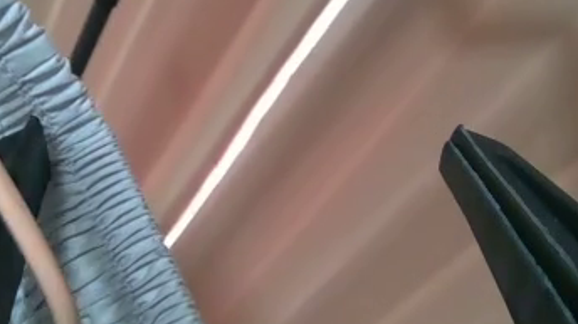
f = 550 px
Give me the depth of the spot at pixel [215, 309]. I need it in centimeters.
81.0 cm
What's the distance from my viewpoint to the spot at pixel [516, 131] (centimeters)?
50.2 cm
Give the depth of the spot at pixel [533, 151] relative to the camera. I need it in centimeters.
50.0 cm
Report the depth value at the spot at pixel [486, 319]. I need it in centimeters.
58.2 cm
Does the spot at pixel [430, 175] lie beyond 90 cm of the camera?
No
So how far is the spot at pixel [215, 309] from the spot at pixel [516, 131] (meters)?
0.497 m
